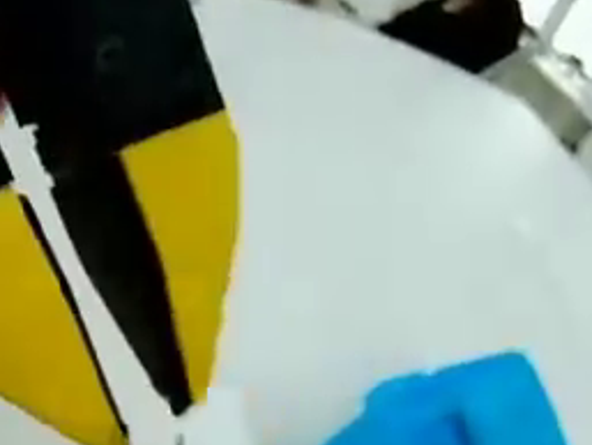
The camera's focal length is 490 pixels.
[request] dist the spot at [471, 146] to the spot at [339, 190]?
A: 0.315 m
B: 0.170 m
[reply] A: 0.315 m
[request] Any idea how far the spot at [259, 296] is from the spot at [206, 300]?
A: 0.181 m
B: 0.113 m
C: 0.289 m
[reply] A: 0.181 m
[request] Distance of the spot at [206, 300] from camera < 0.2 m?
A: No
B: Yes
[reply] B: Yes
[request] The spot at [471, 146] or the spot at [339, 190], farther from camera?
A: the spot at [339, 190]
B: the spot at [471, 146]
[reply] B: the spot at [471, 146]
[request] Please determine how far apart the spot at [457, 213] and the spot at [519, 169] are.
A: 2.278 m
B: 1.137 m
C: 0.568 m
D: 0.284 m
[reply] D: 0.284 m
[request] Of the spot at [540, 19] and the spot at [519, 169], which one is farther from the camera?
A: the spot at [540, 19]
B: the spot at [519, 169]
[reply] A: the spot at [540, 19]
[request] Tell me how far into the scene the spot at [259, 296] sits, measured from the camera.
A: 0.130 m
B: 0.481 m
C: 0.067 m
D: 0.250 m
[reply] D: 0.250 m
[request] Please verify whether the lens is less than 1 m from the spot at [457, 213].
A: No
B: Yes
[reply] B: Yes
